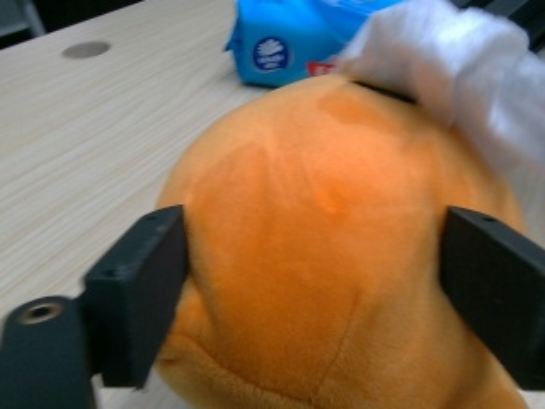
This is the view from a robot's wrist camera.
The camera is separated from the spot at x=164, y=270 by 0.078 metres.
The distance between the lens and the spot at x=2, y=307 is 0.177 metres.
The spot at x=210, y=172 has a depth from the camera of 0.094 metres.
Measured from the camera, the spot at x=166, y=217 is 0.087 metres away.
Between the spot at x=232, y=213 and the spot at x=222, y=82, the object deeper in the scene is the spot at x=222, y=82.
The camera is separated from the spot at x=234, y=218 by 0.088 metres.
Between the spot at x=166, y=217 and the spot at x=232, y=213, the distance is 0.015 metres.
